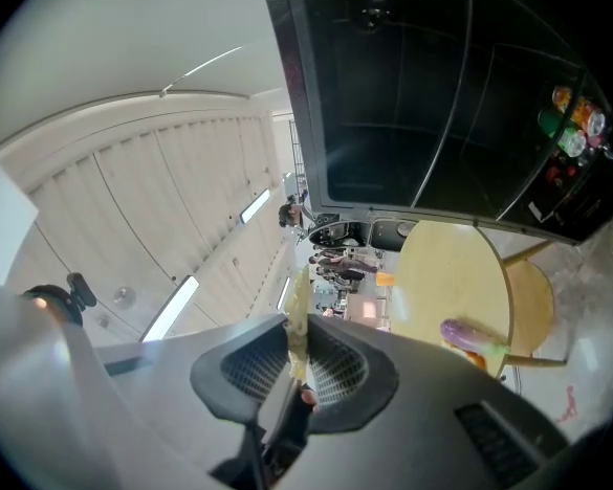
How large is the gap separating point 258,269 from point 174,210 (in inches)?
98.15

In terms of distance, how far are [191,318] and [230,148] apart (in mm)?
2891

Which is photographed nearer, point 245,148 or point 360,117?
point 360,117

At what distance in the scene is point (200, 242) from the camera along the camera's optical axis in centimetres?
202.9

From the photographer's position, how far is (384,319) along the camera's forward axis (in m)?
2.515

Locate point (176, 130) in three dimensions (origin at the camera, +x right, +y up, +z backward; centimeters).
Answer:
(-162.3, 143.4, -133.4)

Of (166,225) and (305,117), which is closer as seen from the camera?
(305,117)

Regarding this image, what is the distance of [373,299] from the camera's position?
2.741 metres

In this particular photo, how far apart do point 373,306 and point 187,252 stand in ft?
10.155

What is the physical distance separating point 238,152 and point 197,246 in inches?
77.07

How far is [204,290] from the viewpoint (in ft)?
7.027

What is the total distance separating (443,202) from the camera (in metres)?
0.221

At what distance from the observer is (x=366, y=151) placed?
0.612ft

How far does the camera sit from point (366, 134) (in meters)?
0.166

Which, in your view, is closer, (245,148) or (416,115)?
(416,115)

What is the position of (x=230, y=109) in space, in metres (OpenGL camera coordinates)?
(-1.200, 2.155, -1.854)

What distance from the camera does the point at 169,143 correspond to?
1.299 m
